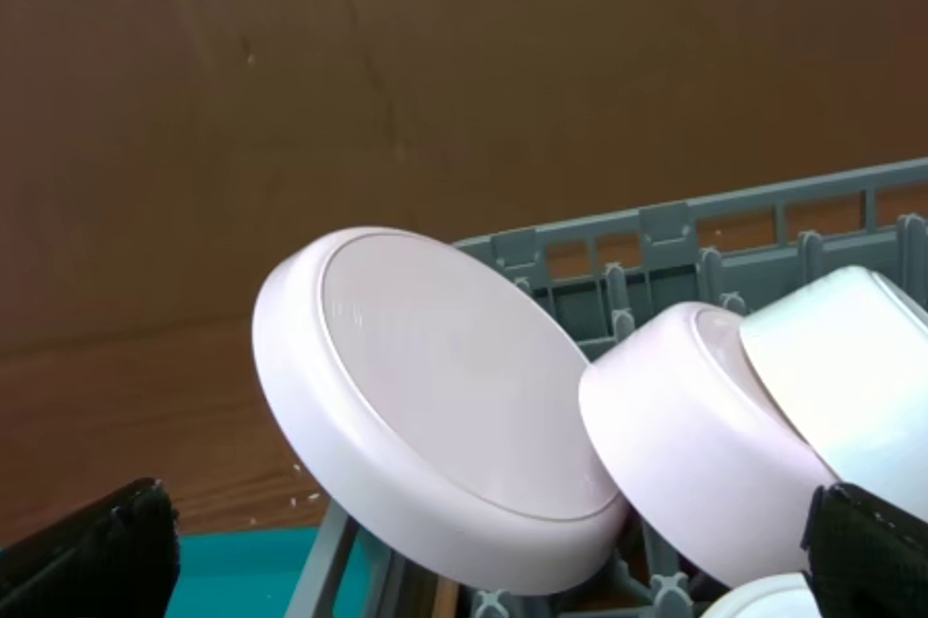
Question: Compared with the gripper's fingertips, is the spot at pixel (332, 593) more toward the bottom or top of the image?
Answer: Bottom.

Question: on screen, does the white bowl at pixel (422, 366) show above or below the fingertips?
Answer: Above.

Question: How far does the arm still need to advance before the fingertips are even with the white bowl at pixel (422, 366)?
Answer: Roughly 14.6 cm.

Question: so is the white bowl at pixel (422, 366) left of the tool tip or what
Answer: Yes.

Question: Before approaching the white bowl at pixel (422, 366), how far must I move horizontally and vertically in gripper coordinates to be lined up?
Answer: Left: 2.7 cm / down: 6.8 cm.

